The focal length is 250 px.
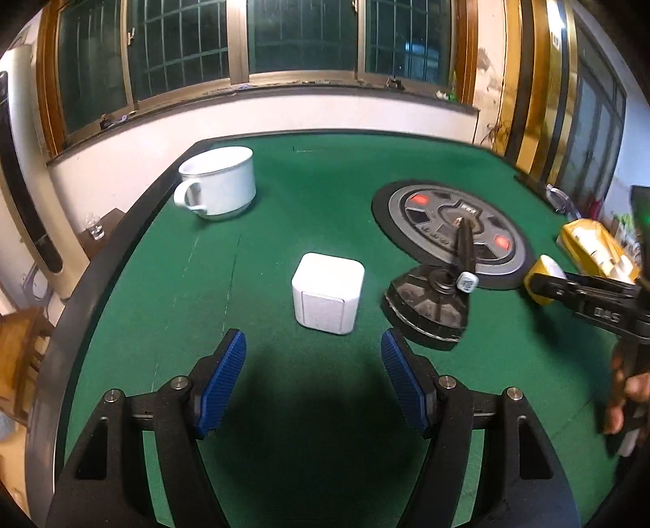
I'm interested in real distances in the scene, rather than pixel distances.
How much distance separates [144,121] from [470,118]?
183.9 cm

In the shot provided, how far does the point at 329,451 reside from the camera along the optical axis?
105 mm

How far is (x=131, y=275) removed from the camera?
0.20 m

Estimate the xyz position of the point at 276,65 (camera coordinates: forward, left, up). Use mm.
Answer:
(981, 188, 1045)

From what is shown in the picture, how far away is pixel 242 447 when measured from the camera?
105 millimetres

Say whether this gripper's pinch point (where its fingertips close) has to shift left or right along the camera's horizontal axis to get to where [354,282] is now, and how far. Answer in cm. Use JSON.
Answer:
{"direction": "right", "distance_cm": 2.2}

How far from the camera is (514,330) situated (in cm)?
15.1

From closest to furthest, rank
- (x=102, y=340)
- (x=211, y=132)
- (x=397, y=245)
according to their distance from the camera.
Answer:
(x=102, y=340) → (x=397, y=245) → (x=211, y=132)

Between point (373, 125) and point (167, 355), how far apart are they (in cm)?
133.8

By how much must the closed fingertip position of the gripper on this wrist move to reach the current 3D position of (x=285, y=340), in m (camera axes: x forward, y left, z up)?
(0.026, 0.017, -0.012)

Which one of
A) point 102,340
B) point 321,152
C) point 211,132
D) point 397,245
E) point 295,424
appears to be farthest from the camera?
point 211,132

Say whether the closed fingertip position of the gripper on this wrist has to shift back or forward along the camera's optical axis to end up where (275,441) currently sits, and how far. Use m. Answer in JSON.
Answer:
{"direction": "back", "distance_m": 0.022}

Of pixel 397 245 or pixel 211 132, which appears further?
pixel 211 132

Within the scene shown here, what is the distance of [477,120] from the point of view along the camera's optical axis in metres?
1.12

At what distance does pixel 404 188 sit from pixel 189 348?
31.5 centimetres

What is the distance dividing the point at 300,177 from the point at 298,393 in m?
0.29

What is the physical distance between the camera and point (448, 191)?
323 mm

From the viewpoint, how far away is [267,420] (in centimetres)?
11.7

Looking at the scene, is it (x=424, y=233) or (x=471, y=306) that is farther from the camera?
(x=424, y=233)

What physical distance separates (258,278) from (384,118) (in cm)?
127.5

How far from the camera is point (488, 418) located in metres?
0.06

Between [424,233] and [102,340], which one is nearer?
[102,340]

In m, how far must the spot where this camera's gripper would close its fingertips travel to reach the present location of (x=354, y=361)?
0.04

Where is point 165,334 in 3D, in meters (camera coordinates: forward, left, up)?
(0.155, 0.107, -0.049)

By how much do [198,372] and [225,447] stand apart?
0.07 m

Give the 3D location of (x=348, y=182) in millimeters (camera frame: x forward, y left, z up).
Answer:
(330, -49, 116)

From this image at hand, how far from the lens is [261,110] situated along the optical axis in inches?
39.71
